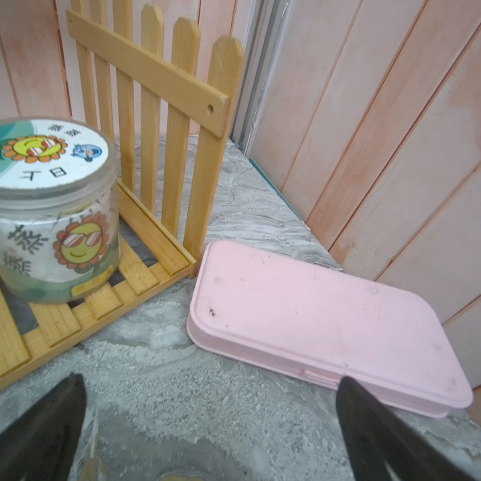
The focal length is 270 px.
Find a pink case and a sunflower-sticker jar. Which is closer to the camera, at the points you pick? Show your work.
Pink case: at (296, 318), depth ≈ 20.1 cm
Sunflower-sticker jar: at (31, 169), depth ≈ 14.0 cm
Comparison: 14.0 < 20.1
Answer: sunflower-sticker jar
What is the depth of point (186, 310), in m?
0.224
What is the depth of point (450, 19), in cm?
23.3
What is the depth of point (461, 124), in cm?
23.8
